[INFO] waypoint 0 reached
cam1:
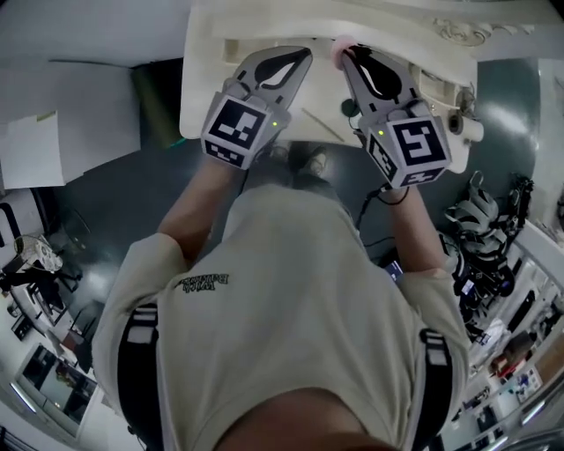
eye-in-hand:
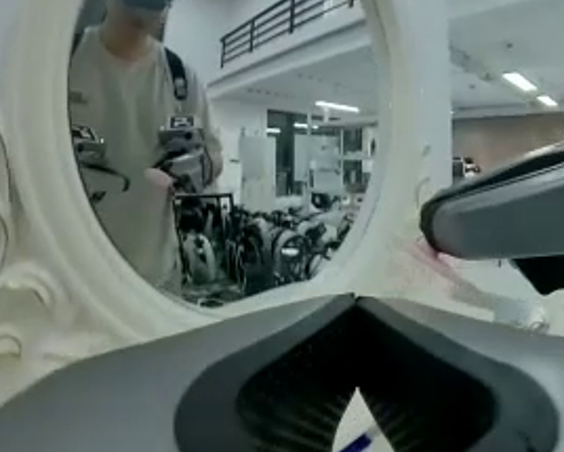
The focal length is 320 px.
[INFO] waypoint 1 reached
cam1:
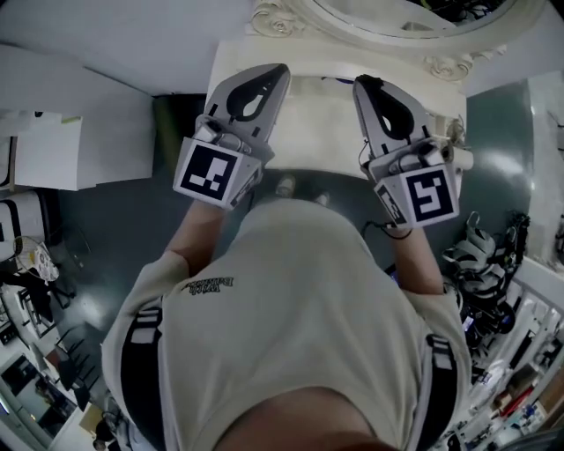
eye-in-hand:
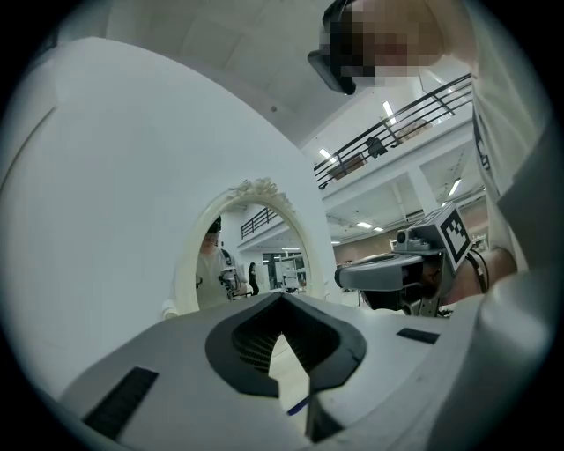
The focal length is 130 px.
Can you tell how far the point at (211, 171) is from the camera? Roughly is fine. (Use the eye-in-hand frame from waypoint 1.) It's 416 mm away.
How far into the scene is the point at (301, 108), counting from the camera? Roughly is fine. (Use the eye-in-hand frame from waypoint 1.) 3236 mm.
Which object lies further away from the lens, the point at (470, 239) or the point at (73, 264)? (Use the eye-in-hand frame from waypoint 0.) The more distant is the point at (73, 264).
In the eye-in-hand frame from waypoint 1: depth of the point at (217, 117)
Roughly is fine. 528 mm or so.
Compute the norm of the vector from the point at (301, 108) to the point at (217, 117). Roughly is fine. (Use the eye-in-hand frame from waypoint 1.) 4125 mm or so.
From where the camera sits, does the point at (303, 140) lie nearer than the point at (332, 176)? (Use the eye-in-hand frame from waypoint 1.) no
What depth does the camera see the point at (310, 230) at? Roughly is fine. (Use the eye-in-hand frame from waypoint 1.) I'd estimate 639 mm.
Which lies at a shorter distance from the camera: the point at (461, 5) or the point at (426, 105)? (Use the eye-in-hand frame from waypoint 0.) The point at (426, 105), it seems.
